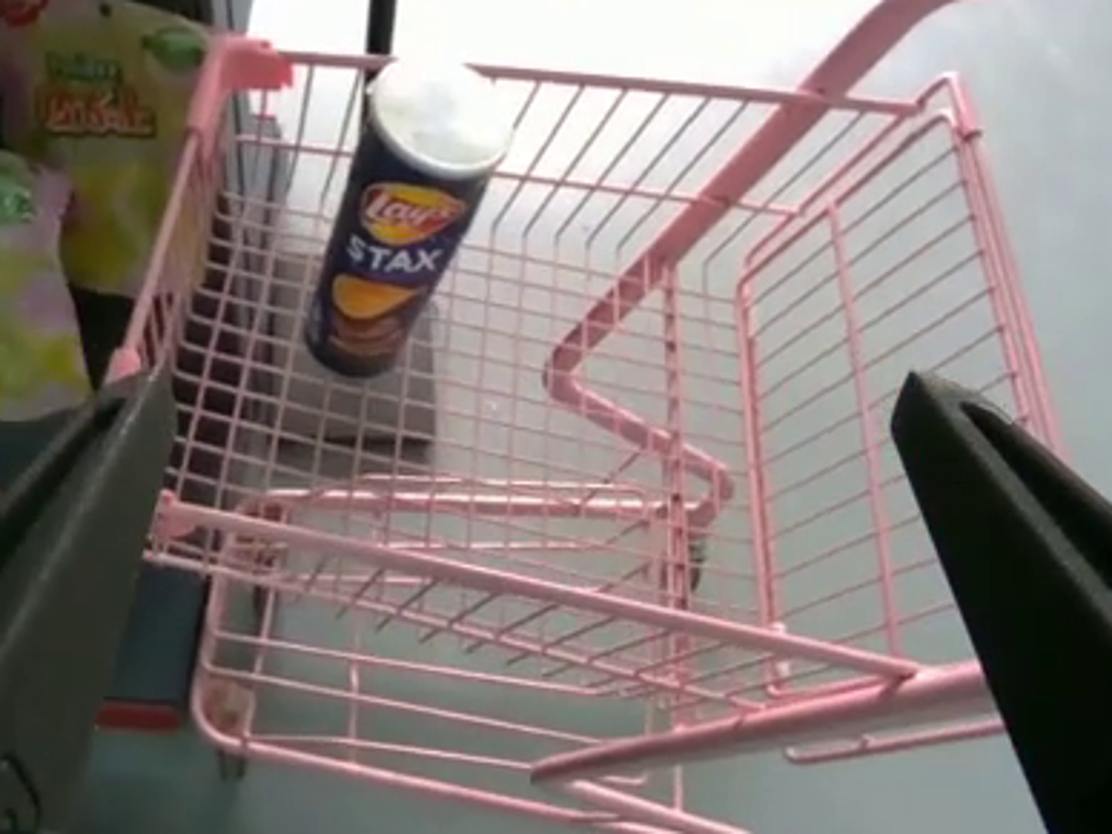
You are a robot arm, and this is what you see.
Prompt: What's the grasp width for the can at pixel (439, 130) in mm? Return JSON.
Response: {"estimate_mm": 65}

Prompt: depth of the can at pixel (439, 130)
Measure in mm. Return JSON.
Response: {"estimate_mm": 436}

